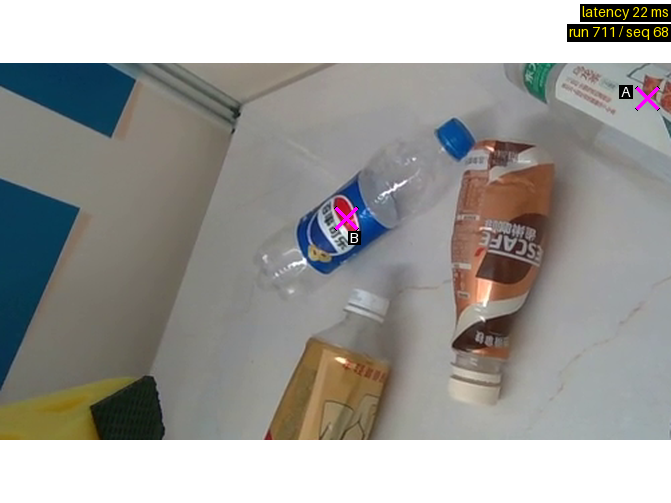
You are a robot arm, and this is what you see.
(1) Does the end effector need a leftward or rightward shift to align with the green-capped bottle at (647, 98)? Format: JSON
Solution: {"result": "right"}
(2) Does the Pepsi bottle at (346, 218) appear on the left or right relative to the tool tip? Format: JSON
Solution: {"result": "left"}
